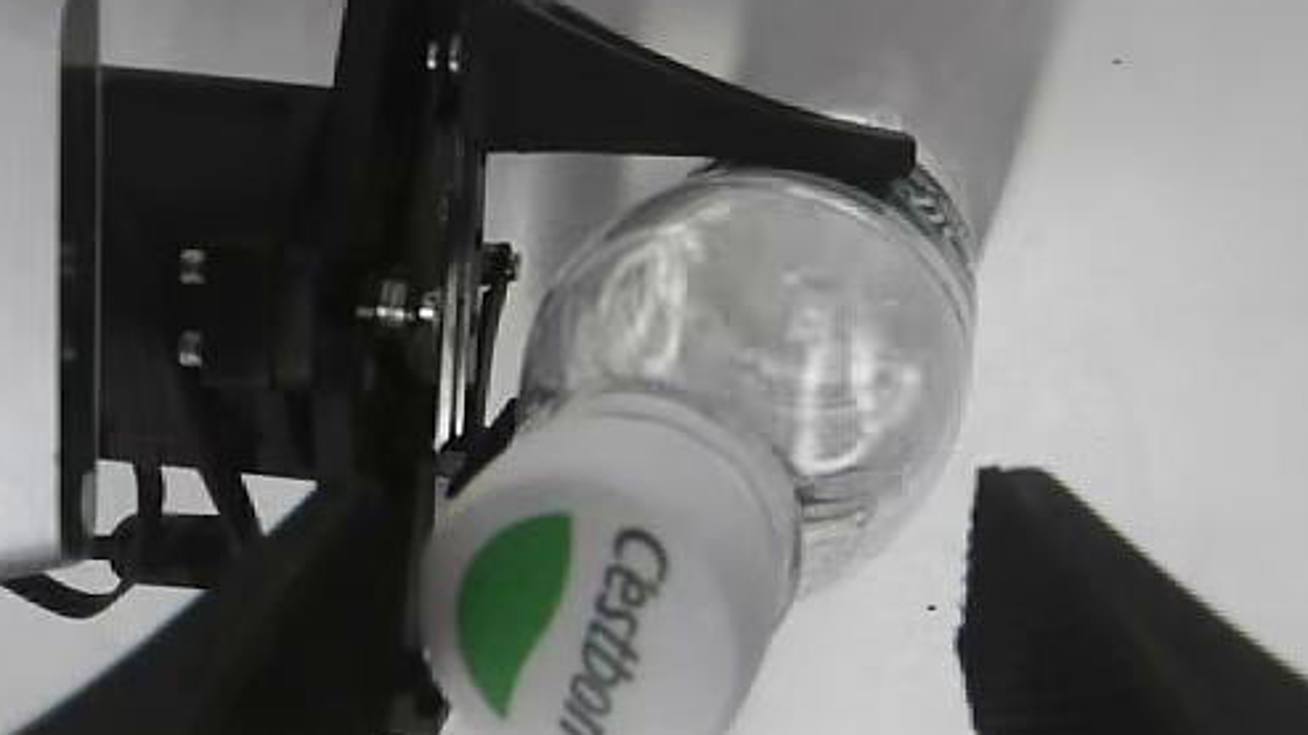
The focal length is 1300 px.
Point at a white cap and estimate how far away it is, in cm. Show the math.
Pixel: (608, 574)
Edges: (449, 508), (758, 663)
Span in the image = √((758 − 449)² + (663 − 508)²) = 346 px
Actual span ≈ 2.7 cm
Distance = focal length × actual span ÷ span in the image = 1300 × 2.7 ÷ 346 = 10.1 cm
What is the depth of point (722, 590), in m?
0.099
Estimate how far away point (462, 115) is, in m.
0.181
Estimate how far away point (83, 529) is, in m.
0.135
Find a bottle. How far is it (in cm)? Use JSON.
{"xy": [749, 354], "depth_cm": 14.8}
